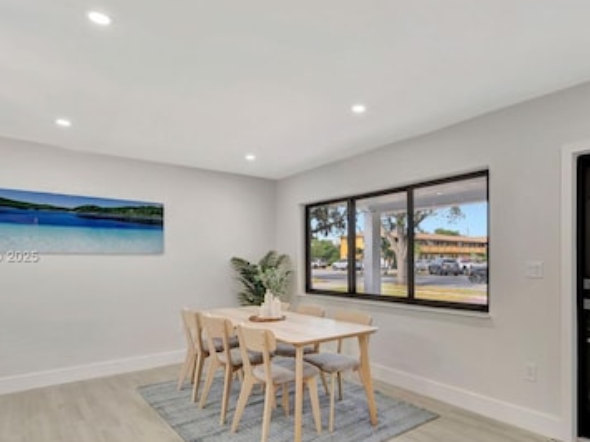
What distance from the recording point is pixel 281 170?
533 centimetres

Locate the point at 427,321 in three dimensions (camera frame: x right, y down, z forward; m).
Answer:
(1.29, 0.97, 3.51)

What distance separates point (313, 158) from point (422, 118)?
1.65 meters

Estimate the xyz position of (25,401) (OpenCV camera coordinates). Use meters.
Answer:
(-2.38, 1.67, 3.88)

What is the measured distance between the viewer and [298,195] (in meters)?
5.45

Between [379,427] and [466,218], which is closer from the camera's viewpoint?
[379,427]

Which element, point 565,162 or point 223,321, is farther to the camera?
point 223,321

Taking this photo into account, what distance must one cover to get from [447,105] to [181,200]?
348 centimetres

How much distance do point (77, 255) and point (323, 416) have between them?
3193 mm

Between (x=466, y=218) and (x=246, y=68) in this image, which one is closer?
(x=246, y=68)

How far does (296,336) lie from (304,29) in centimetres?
192

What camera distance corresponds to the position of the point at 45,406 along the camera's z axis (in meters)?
3.72

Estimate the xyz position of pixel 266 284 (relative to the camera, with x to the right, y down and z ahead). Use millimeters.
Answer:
(-315, 882, 5298)

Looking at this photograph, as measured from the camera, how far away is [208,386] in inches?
134

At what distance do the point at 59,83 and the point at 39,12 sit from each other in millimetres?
919

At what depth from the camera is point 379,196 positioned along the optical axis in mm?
4335

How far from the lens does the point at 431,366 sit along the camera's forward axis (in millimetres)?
3393

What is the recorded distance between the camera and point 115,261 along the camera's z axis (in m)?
4.83

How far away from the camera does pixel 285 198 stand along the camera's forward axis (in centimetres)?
575

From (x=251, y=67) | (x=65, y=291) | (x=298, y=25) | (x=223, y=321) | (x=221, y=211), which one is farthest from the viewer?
(x=221, y=211)

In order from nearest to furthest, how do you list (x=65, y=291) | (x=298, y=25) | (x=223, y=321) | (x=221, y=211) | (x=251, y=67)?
(x=298, y=25) < (x=251, y=67) < (x=223, y=321) < (x=65, y=291) < (x=221, y=211)

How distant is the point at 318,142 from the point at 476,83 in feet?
5.77

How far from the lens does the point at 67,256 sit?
4597 millimetres
